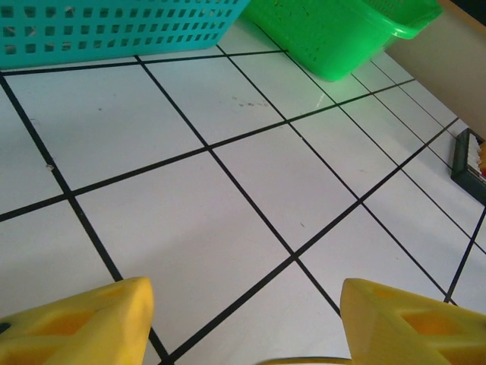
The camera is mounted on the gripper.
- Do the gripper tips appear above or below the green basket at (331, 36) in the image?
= below
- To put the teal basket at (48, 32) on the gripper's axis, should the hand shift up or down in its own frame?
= up
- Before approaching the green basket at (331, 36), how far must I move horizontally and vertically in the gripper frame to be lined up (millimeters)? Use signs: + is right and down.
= [94, -72]
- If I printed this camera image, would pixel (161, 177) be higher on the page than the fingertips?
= yes
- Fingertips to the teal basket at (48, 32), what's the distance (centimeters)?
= 20
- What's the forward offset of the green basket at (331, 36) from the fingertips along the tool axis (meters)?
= 0.29
